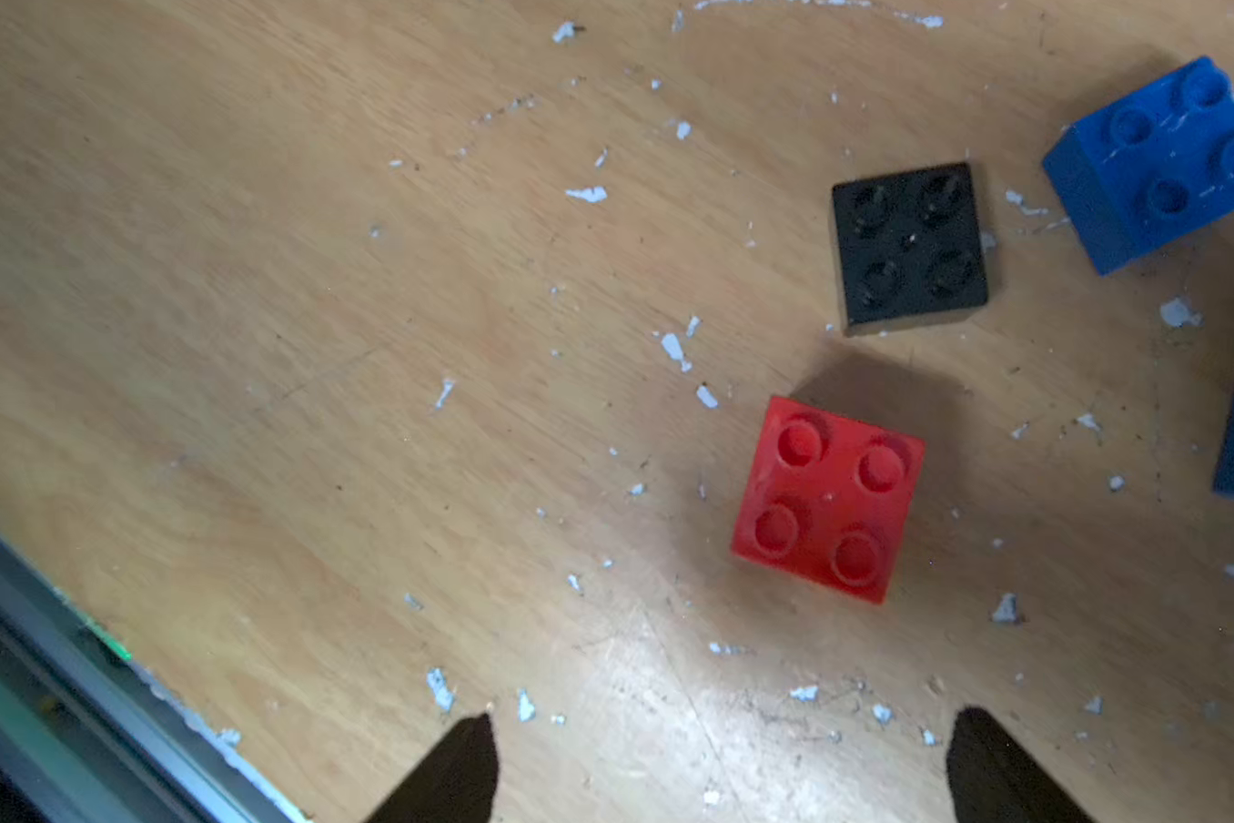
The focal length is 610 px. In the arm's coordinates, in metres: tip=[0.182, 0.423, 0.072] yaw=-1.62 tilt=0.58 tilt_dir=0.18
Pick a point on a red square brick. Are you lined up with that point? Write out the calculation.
Red square brick: pixel (826, 498)
Where the gripper would land: (745, 636)
Error right in the image ≈ 0.019 m
Error up in the image ≈ 0.035 m
Image right, in the arm's axes = (cos(yaw), sin(yaw)) = (cos(-1.62), sin(-1.62)) = (-0.049, -0.999)
Image up, in the arm's axes = (-sin(yaw), cos(yaw)) = (0.999, -0.049)
Move = error right · image right + error up · image up = 0.019 · (-0.049, -0.999) + 0.035 · (0.999, -0.049) = (0.034, -0.021) m
Target = tip + move = (0.182, 0.423) + (0.034, -0.021) = (0.216, 0.402) m
Length of the move = √(0.034² + (-0.021)²) = 0.040 m
Lined up (within 0.02 m)? 0.040 ≥ 0.02, so no
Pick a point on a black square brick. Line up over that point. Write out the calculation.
Black square brick: pixel (908, 246)
Where the gripper would land: (745, 636)
Error right in the image ≈ 0.039 m
Error up in the image ≈ 0.087 m
Image right, in the arm's axes = (cos(yaw), sin(yaw)) = (cos(-1.62), sin(-1.62)) = (-0.049, -0.999)
Image up, in the arm's axes = (-sin(yaw), cos(yaw)) = (0.999, -0.049)
Move = error right · image right + error up · image up = 0.039 · (-0.049, -0.999) + 0.087 · (0.999, -0.049) = (0.085, -0.043) m
Target = tip + move = (0.182, 0.423) + (0.085, -0.043) = (0.267, 0.380) m
Length of the move = √(0.085² + (-0.043)²) = 0.095 m
Lined up before the move (within 0.02 m)? 0.095 ≥ 0.02, so no
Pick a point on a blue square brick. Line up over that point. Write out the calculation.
Blue square brick: pixel (1159, 165)
Where the gripper would land: (745, 636)
Error right in the image ≈ 0.093 m
Error up in the image ≈ 0.103 m
Image right, in the arm's axes = (cos(yaw), sin(yaw)) = (cos(-1.62), sin(-1.62)) = (-0.049, -0.999)
Image up, in the arm's axes = (-sin(yaw), cos(yaw)) = (0.999, -0.049)
Move = error right · image right + error up · image up = 0.093 · (-0.049, -0.999) + 0.103 · (0.999, -0.049) = (0.098, -0.098) m
Target = tip + move = (0.182, 0.423) + (0.098, -0.098) = (0.280, 0.325) m
Length of the move = √(0.098² + (-0.098)²) = 0.139 m
Lined up before the move (within 0.02 m)? 0.139 ≥ 0.02, so no
